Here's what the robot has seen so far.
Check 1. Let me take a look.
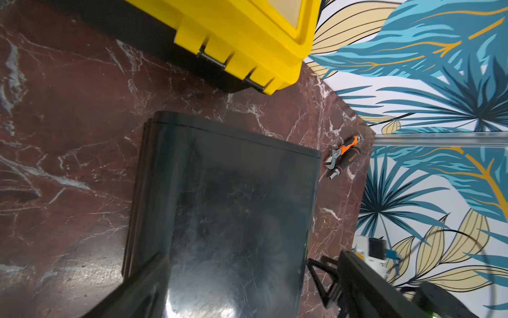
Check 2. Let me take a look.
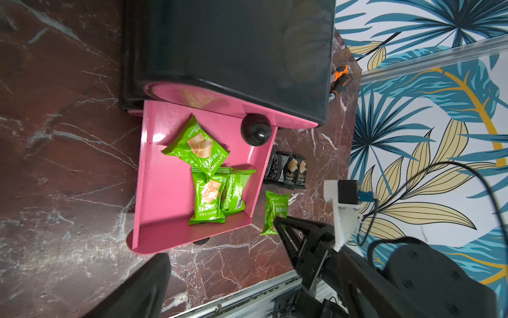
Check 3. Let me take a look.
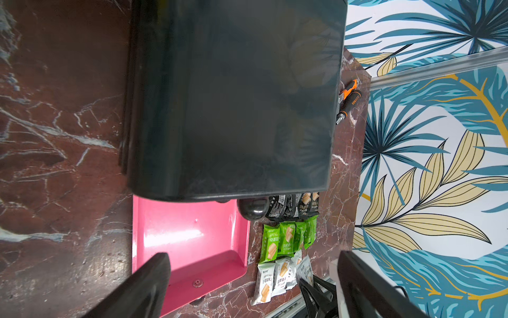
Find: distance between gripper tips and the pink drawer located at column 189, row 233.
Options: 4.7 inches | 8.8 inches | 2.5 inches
8.8 inches
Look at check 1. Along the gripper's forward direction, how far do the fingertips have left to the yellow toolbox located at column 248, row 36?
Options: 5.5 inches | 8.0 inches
5.5 inches
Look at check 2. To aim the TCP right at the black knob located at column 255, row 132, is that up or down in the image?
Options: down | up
up
